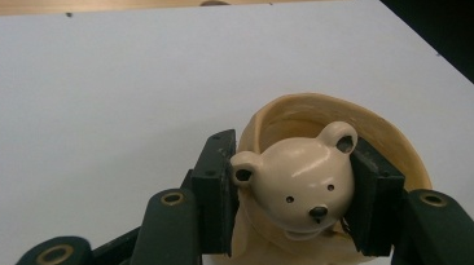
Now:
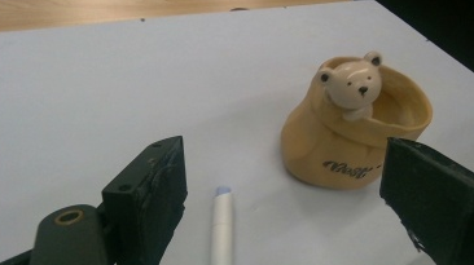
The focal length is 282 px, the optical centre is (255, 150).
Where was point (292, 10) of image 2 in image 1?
[279, 9]
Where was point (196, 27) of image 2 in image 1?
[146, 29]
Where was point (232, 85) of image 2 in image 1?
[186, 120]
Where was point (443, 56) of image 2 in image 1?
[457, 76]
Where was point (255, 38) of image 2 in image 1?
[228, 46]
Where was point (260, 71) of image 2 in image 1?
[229, 97]
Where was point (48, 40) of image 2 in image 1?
out of view
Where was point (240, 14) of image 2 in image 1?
[210, 12]
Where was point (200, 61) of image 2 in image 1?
[144, 80]
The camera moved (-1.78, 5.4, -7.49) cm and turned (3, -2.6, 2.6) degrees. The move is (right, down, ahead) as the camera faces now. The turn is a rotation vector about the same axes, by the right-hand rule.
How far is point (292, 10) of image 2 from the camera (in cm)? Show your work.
In image 1: (279, 9)
Lens distortion: small
Without the rotation = (279, 9) rotated by (-3, 2.6, -2.6) degrees = (285, 25)
Parallax in y = 25 − 10 = 15 px
Pixels from centre = 25 − 150 = -125 px
Depth = (focal length × move down − pixels from centre × move ahead) ÷ parallax = (282 × 5.4 − (-125) × (-7.49)) ÷ 15 = (1522.8 − 936.25) ÷ 15 = 586.55 ÷ 15 = 39.1 cm
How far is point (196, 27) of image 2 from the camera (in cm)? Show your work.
In image 1: (146, 29)
Lens distortion: small
Without the rotation = (146, 29) rotated by (-3, 2.6, -2.6) degrees = (158, 52)
Parallax in x = 158 − 196 = -38 px
Pixels from centre = 158 − 255 = -97 px
Depth = (focal length × move right − pixels from centre × move ahead) ÷ parallax = (282 × (-1.78) − (-97) × (-7.49)) ÷ (-38) = (-501.96 − 726.53) ÷ (-38) = -1228.49 ÷ (-38) = 32.3 cm
